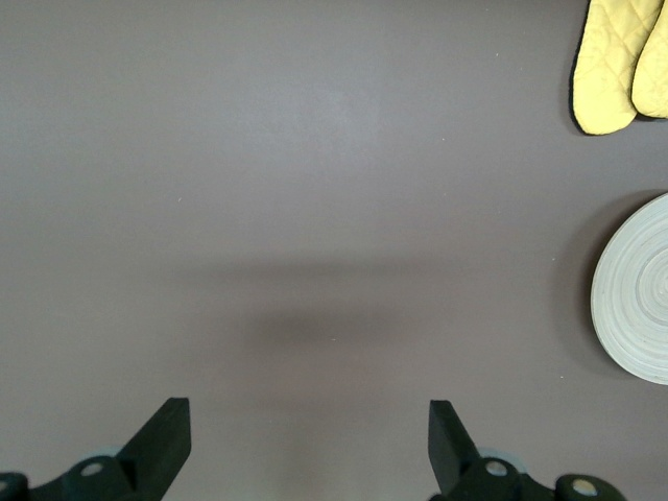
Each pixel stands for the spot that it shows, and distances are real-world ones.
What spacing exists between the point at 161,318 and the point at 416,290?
1.225 feet

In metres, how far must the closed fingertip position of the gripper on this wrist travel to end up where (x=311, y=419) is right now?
0.496

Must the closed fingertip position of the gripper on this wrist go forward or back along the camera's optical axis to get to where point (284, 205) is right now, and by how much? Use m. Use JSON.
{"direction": "forward", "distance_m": 0.395}

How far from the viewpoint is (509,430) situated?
2.097ft

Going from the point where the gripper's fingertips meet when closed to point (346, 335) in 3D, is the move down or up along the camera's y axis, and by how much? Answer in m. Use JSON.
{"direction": "down", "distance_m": 0.057}

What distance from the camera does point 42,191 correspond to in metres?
0.547

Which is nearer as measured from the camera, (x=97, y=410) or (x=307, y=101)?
(x=307, y=101)

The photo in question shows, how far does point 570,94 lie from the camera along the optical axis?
0.548 m

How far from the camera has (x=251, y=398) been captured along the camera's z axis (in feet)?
2.006

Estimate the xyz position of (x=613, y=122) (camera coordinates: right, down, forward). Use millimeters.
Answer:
(373, -179, 542)

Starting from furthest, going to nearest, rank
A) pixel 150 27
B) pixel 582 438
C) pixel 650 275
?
pixel 582 438 > pixel 650 275 > pixel 150 27

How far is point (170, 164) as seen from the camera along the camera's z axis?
54.6 cm

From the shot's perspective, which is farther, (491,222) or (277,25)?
(491,222)

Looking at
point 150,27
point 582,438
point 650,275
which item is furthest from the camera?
point 582,438

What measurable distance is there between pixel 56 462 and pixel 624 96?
982 millimetres

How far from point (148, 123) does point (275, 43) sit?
0.198 m

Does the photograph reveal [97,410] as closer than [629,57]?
No

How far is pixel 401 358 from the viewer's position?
609 millimetres

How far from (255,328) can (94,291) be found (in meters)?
0.234

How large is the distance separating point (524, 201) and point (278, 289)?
373 mm

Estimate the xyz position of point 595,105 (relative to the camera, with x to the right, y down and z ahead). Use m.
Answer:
(0.348, -0.201, 0.540)

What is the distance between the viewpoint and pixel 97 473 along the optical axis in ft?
0.333

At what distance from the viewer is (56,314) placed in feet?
1.898

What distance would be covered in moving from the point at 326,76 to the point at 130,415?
1.875ft

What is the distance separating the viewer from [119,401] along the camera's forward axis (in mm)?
606

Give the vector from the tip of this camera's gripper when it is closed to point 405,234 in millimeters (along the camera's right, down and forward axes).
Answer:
(107, -92, 410)

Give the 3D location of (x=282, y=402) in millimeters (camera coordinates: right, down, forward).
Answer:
(-83, 224, 615)
